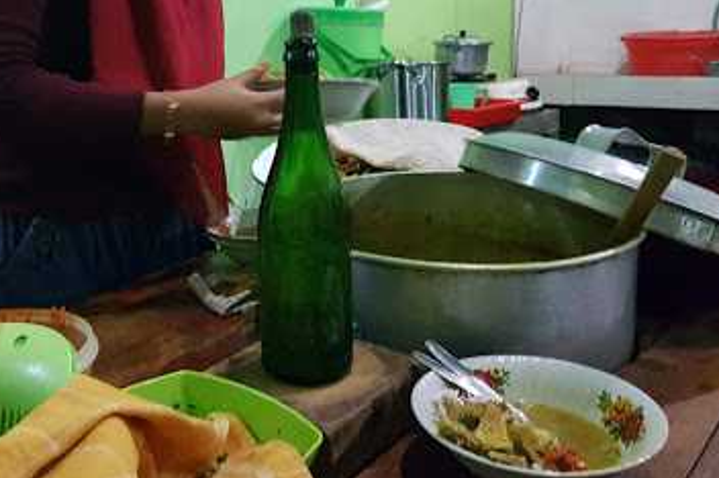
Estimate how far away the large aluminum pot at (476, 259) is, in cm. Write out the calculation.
Endpoints: (350, 254), (637, 280)
Actual size ≈ 23.3 cm
Size in pixels = √((637 − 350)² + (280 − 254)²) = 288 px
Focal length ≈ 780 px
Depth = focal length × actual size ÷ size in pixels = 780 × 23.3 ÷ 288 = 63.1 cm
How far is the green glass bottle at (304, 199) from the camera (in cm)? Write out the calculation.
Endpoints: (295, 11), (311, 387)
Actual size ≈ 31.9 cm
Size in pixels = √((311 − 295)² + (387 − 11)²) = 376 px
Depth = focal length × actual size ÷ size in pixels = 780 × 31.9 ÷ 376 = 66.2 cm
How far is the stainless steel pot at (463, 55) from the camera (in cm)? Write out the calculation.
Endpoints: (435, 53), (490, 53)
Actual size ≈ 17.5 cm
Size in pixels = 490 − 435 = 55 px
Depth = focal length × actual size ÷ size in pixels = 780 × 17.5 ÷ 55 = 248.2 cm
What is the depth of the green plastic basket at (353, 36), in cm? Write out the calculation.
Endpoints: (308, 11), (384, 11)
Actual size ≈ 19.1 cm
Size in pixels = 384 − 308 = 76 px
Depth = focal length × actual size ÷ size in pixels = 780 × 19.1 ÷ 76 = 196.0 cm
